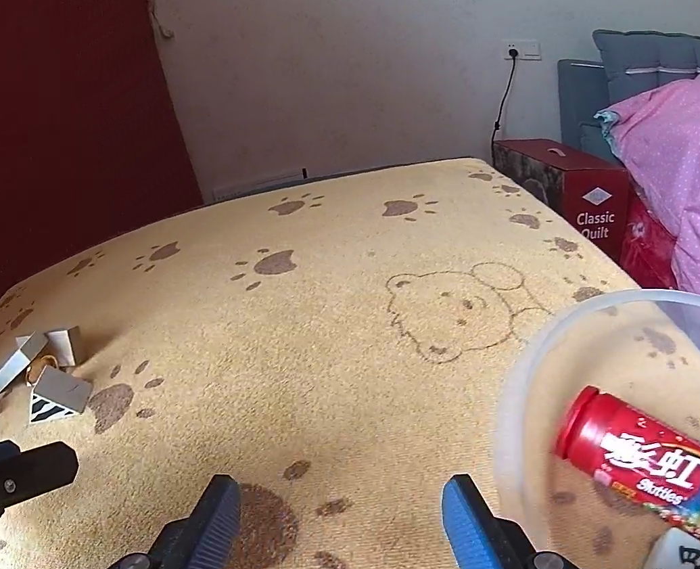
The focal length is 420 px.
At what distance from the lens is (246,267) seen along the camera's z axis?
356 mm

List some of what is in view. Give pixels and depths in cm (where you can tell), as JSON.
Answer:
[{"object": "white mahjong tile", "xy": [684, 563]}, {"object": "bowl", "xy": [524, 385], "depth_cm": 15.6}, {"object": "wedge", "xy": [57, 402], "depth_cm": 22.6}, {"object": "red tube", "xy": [656, 469], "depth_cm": 11.2}]

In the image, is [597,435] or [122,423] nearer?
[597,435]

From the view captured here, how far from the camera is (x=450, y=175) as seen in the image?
497 millimetres

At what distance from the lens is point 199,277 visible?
0.361 m

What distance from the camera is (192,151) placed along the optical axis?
1605mm

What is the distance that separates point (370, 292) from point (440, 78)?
149.6cm

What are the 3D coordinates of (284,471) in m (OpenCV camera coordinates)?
(-0.030, 0.084, 0.175)

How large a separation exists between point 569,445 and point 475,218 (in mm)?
263

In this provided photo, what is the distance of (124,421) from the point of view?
21.9 centimetres

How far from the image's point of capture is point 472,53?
1430 mm

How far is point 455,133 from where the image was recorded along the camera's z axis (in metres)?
1.584

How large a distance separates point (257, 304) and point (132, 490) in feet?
0.527

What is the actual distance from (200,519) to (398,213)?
357mm

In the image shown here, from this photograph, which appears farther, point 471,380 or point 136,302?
point 136,302

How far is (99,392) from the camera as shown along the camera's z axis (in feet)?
0.818

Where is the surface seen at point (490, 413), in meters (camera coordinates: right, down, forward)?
(0.068, 0.060, 0.186)

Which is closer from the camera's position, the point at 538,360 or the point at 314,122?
the point at 538,360
